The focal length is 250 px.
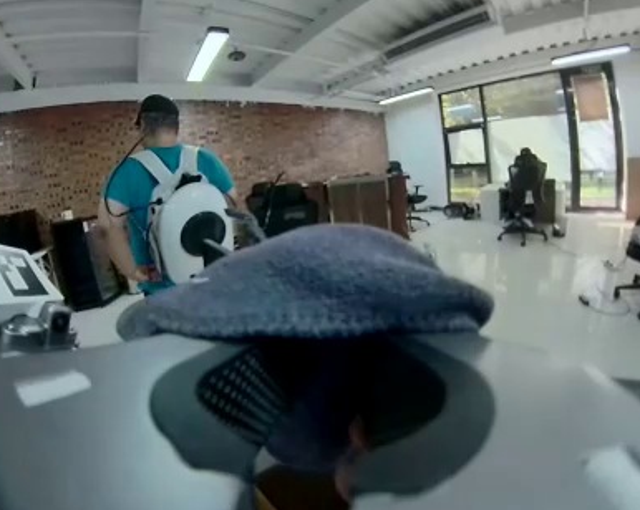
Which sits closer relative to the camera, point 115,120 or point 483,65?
point 115,120

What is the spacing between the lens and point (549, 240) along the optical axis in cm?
258.9

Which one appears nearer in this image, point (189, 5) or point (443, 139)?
point (189, 5)

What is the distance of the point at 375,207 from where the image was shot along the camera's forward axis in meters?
2.920

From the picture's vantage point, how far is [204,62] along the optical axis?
5.979 feet

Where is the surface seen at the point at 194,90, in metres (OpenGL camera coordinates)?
(-1.833, 2.244, -2.814)

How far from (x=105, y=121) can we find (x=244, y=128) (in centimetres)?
198.3

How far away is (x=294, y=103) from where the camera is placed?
3770 mm

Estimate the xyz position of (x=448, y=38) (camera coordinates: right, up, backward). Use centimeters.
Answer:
(141.7, 223.7, -183.3)

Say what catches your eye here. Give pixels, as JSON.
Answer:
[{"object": "cloth", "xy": [322, 280]}, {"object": "teal shirt", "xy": [131, 184]}]

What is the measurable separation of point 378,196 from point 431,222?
2062 millimetres

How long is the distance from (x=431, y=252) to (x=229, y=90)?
11.656 feet

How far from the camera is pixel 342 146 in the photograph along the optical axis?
460.0 centimetres

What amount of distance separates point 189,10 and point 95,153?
2.142 metres

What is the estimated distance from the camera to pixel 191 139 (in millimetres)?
3020

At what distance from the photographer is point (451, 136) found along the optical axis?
4.569 m

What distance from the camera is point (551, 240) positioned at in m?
2.580

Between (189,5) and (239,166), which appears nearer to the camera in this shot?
(189,5)
